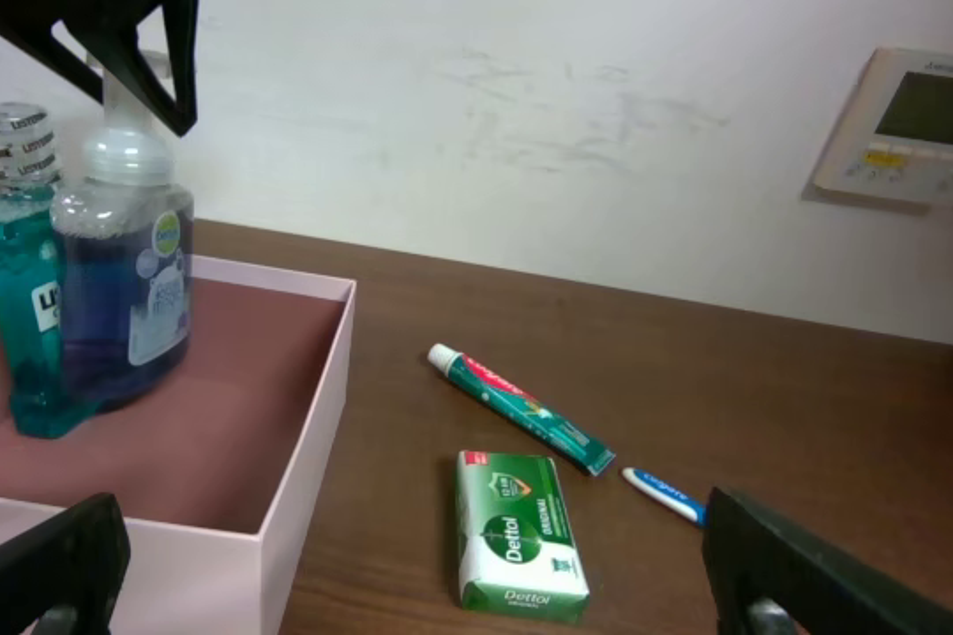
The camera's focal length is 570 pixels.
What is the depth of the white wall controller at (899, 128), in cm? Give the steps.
Physical size ≈ 12.8 cm
Edge pixels: (891, 198), (910, 51)
Size in the image = √((910 − 891)² + (198 − 51)²) = 148 px
Distance from the camera = focal length × physical size / size in the image = 570 × 12.8 / 148 = 49.3 cm
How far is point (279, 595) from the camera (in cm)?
23.0
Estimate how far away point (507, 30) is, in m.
0.52
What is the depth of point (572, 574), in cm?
26.1
